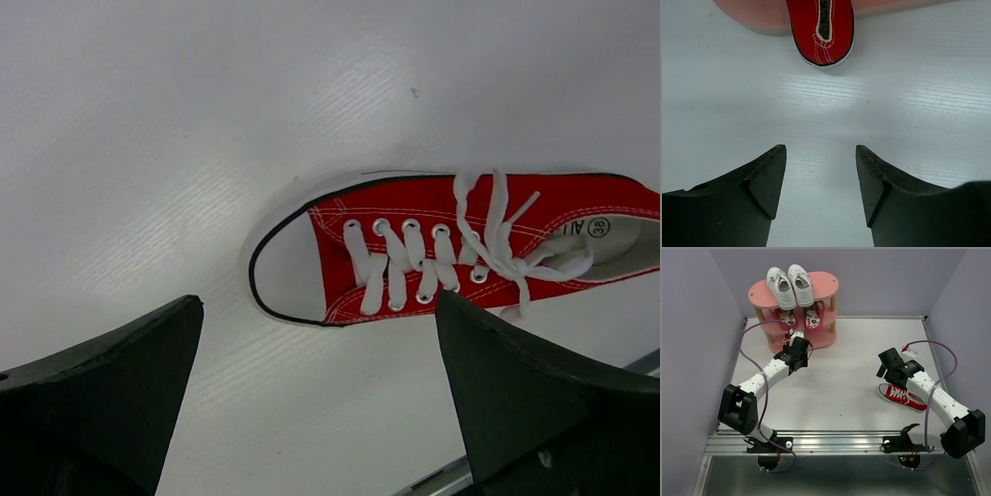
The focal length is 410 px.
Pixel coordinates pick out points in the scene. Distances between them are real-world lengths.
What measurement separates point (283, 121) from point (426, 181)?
9.7 centimetres

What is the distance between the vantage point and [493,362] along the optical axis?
0.320ft

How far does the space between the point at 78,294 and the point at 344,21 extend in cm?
24.8

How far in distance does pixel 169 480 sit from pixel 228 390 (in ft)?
0.297

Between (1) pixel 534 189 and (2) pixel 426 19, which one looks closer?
(1) pixel 534 189

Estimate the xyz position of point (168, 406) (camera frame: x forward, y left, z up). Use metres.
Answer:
(0.119, 0.048, -0.046)

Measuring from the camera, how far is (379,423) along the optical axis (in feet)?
0.977

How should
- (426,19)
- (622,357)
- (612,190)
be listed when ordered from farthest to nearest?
(622,357)
(426,19)
(612,190)

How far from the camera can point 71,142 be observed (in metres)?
0.256

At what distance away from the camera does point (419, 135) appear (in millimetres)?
256

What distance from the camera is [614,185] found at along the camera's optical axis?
224mm

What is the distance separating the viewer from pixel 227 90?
25.0 centimetres

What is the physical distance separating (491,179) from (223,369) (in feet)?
0.704

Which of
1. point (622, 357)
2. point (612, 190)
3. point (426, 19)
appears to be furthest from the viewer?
point (622, 357)

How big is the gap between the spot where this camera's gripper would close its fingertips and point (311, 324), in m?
0.098

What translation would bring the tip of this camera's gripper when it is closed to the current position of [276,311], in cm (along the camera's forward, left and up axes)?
(8.5, 2.7, -1.6)

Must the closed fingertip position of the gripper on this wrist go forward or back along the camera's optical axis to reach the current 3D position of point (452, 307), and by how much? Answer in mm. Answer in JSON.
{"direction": "back", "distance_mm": 18}

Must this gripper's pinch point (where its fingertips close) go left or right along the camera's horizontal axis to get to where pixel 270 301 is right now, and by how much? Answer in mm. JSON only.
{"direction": "left", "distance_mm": 30}

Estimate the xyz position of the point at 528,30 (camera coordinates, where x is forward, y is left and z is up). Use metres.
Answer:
(0.243, -0.119, 0.133)

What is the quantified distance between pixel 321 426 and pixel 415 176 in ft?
0.624

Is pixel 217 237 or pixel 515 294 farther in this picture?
pixel 217 237

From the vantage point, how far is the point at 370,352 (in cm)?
28.6

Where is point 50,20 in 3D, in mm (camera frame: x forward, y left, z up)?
(241, 168, 138)

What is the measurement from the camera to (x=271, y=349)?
285 mm

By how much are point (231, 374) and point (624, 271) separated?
0.832 feet

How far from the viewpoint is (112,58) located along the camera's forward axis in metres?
0.246

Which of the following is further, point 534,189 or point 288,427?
point 288,427
